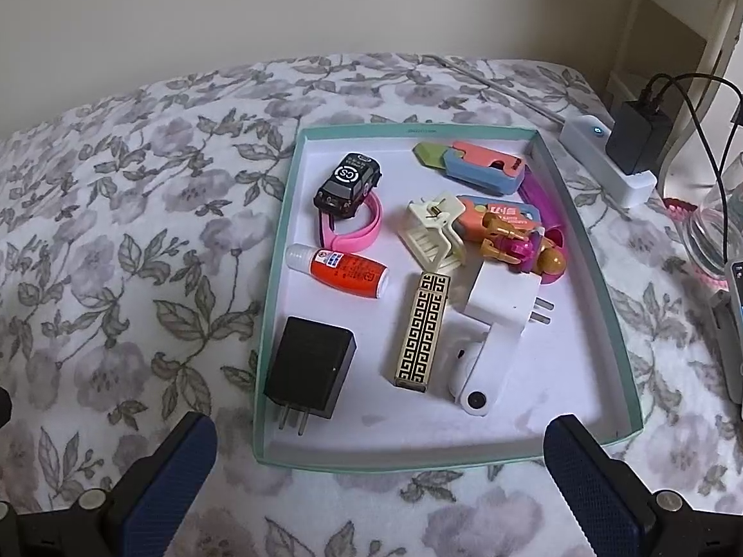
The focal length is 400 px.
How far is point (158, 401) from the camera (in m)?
0.240
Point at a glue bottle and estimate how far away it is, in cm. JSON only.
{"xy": [346, 271], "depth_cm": 26.5}
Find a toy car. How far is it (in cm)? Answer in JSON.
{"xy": [357, 172], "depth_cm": 28.5}
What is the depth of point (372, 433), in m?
0.227
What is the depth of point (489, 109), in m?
0.402
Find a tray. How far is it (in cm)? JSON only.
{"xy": [571, 364], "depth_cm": 24.4}
